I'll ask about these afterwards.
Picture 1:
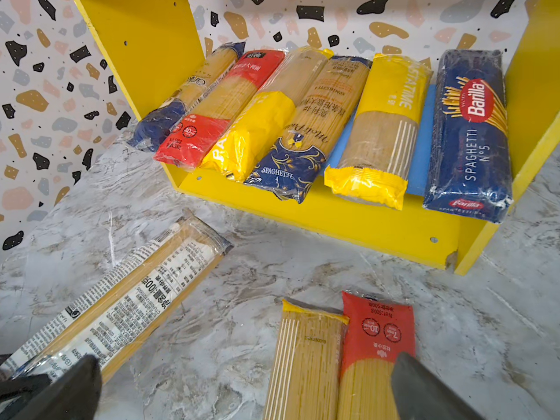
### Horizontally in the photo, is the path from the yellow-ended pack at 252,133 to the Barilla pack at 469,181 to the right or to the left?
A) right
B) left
A

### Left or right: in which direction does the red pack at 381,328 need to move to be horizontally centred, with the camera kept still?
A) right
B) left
B

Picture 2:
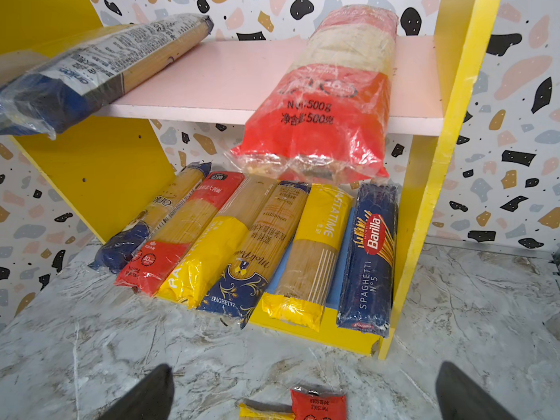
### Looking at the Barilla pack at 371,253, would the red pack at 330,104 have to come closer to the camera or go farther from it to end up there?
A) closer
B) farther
B

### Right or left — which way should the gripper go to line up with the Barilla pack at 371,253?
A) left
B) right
B

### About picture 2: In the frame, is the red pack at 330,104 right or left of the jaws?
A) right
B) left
A

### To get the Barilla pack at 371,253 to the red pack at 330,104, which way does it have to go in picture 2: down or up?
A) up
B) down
A

